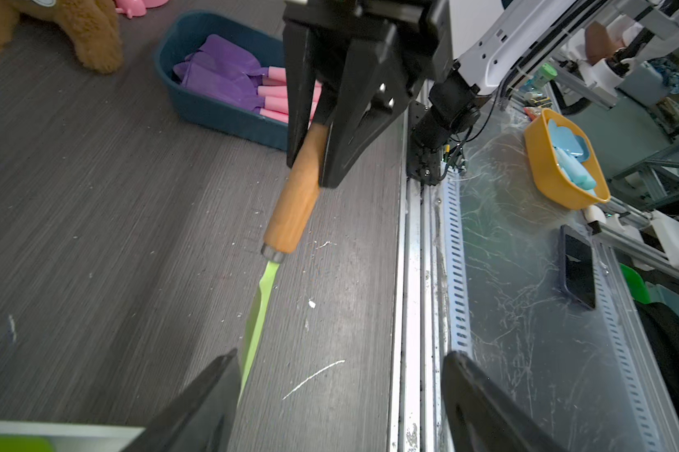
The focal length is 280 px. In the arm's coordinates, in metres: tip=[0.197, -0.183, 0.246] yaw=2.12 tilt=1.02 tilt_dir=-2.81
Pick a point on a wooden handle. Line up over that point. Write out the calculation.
Wooden handle: at (300, 193)
Going straight down, the gripper lands at: (261, 378)
Error right in the image ≈ -0.010 m, after correcting for the viewing angle (in raw pixels, the point is right of the landing spot)
Error up in the image ≈ 0.088 m
Image right, in the arm's axes = (cos(yaw), sin(yaw)) = (cos(2.12), sin(2.12)) = (-0.522, 0.853)
Image up, in the arm's axes = (-sin(yaw), cos(yaw)) = (-0.853, -0.522)
Move = error right · image right + error up · image up = -0.010 · (-0.522, 0.853) + 0.088 · (-0.853, -0.522) = (-0.070, -0.054) m
New position = tip + move = (0.197, -0.183) + (-0.070, -0.054) = (0.127, -0.237) m
Length of the move = √((-0.070)² + (-0.054)²) = 0.088 m
Lined up before moving (within 0.02 m)? 0.088 ≥ 0.02, so no
